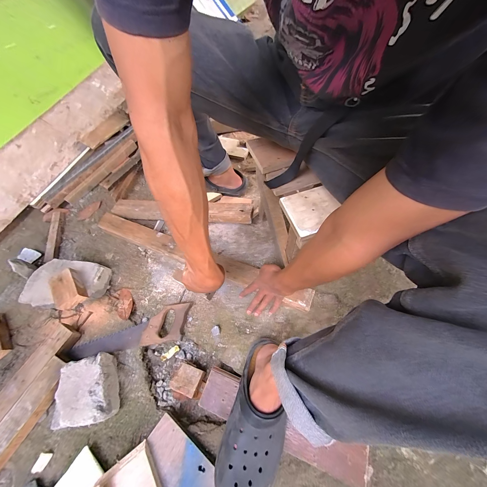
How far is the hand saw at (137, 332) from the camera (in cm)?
57.6
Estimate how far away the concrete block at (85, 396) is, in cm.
49.7
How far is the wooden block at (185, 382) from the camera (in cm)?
53.5
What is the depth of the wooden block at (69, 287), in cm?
56.8
